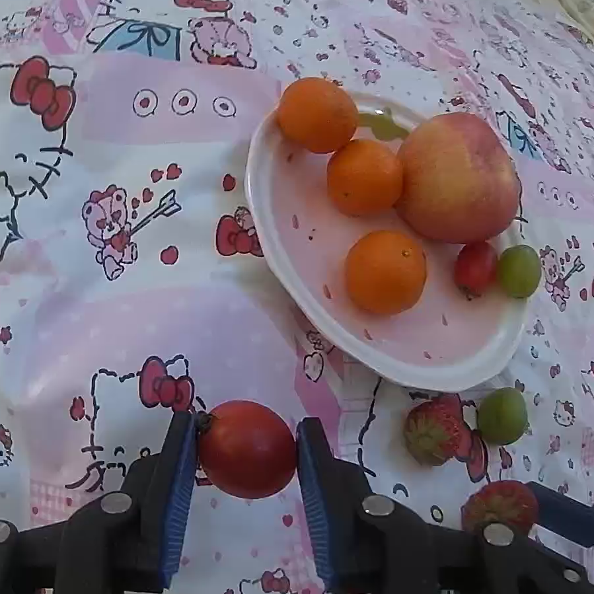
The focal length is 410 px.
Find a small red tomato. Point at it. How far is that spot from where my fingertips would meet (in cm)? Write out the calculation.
Where the fingertips would meet: at (244, 431), depth ≈ 13.1 cm
Small red tomato: at (246, 458), depth ≈ 11.1 cm
Ahead = object depth - fingertip depth = 11.1 - 13.1 = -2.0 cm
Right of the fingertips ≈ 0.1 cm
Down from the fingertips ≈ 0.3 cm
Total distance = sqrt(ahead^2 + right^2 + down^2) = sqrt((-2.0)^2 + 0.1^2 + 0.3^2) = 2.0 cm
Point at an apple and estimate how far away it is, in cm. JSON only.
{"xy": [458, 179], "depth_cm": 18.1}
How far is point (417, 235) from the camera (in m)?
0.23
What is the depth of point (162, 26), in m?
0.20
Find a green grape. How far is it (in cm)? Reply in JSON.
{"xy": [502, 415], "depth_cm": 18.9}
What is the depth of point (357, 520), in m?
0.07
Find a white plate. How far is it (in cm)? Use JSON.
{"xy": [375, 357], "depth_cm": 17.7}
